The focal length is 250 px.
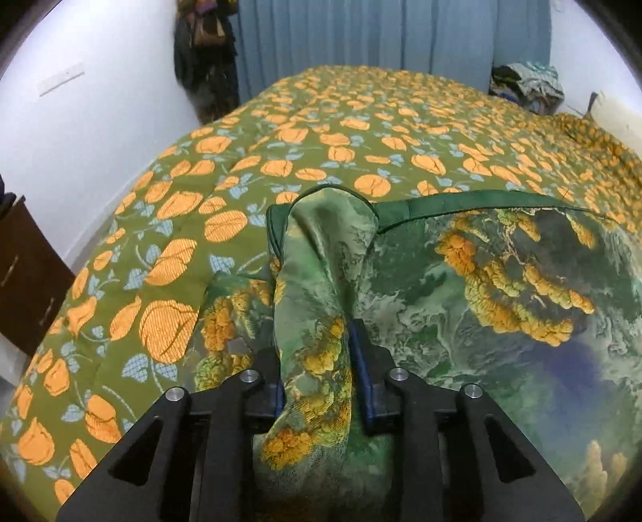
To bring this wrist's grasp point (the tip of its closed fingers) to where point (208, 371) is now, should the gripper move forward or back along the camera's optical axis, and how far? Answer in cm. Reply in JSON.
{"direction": "back", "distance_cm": 2.9}

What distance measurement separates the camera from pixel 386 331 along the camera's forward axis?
11.6 cm

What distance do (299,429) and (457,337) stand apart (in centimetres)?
8.6

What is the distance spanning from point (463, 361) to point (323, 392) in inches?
2.83

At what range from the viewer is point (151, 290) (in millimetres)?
154

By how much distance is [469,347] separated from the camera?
0.10 meters

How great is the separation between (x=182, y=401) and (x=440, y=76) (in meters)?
2.46

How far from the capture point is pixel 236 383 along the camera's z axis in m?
0.07

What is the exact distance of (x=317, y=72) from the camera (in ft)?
2.78

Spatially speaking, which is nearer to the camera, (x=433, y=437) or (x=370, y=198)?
(x=433, y=437)

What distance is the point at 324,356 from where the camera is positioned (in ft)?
0.28

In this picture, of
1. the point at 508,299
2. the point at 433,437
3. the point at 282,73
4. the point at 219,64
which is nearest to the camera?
the point at 433,437

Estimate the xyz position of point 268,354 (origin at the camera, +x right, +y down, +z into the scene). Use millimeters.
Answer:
(-19, 33, 88)

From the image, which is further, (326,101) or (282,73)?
(282,73)

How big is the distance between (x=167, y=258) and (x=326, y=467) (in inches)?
7.17

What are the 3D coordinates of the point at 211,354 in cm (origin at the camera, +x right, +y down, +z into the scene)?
(-5.2, 4.3, 10.7)

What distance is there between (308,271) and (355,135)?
275 mm

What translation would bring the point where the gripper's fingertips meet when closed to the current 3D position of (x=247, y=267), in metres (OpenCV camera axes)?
(-0.047, -0.034, 0.032)

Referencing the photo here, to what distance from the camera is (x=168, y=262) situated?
0.17 m

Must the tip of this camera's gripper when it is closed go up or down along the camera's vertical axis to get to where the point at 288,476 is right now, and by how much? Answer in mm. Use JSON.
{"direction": "down", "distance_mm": 30}

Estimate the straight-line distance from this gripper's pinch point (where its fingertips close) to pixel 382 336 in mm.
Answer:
35

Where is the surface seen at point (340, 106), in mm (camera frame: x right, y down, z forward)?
(46, -339, 447)

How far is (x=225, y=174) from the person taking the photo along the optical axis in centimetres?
25.3

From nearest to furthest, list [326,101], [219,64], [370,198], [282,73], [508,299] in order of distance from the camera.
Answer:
[508,299] → [370,198] → [326,101] → [219,64] → [282,73]

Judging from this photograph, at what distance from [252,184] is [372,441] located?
0.23 meters

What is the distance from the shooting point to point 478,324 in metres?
0.10

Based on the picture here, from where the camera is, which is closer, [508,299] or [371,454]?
[371,454]
